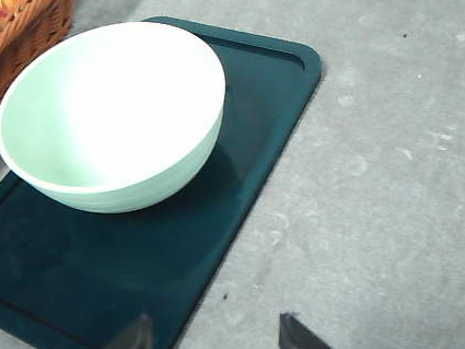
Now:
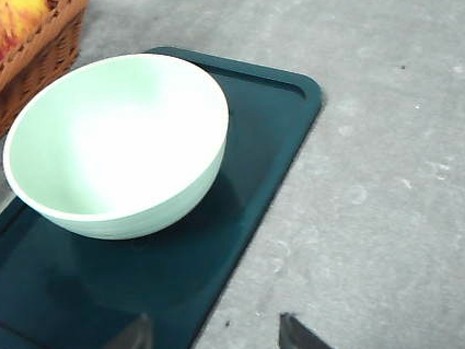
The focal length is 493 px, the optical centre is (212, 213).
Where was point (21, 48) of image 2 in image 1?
[12, 18]
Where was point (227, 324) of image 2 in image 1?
[224, 297]
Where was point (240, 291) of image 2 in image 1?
[238, 264]
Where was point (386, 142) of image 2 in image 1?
[387, 113]
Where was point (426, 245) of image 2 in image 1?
[426, 216]
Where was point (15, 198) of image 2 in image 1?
[9, 172]
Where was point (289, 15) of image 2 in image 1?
out of view
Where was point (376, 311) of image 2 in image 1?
[376, 282]
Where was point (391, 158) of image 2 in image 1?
[391, 128]
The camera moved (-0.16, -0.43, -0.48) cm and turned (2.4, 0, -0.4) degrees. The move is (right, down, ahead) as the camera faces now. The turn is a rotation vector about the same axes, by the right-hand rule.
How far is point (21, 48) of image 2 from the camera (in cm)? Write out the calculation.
Match in image 1: (12, 18)
Lens distortion: small
With the camera's turn undone = (12, 18) rotated by (-2.4, 0, 0.4) degrees = (16, 40)
Parallax in y = 40 - 48 = -8 px, too small to triangulate
Estimated depth: about 35.6 cm
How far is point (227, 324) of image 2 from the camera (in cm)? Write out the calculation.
Match in image 1: (224, 297)
Lens distortion: small
With the camera's turn undone = (224, 297) rotated by (-2.4, 0, 0.4) degrees = (223, 318)
Parallax in y = 318 - 324 = -6 px, too small to triangulate
Estimated depth: about 27.7 cm
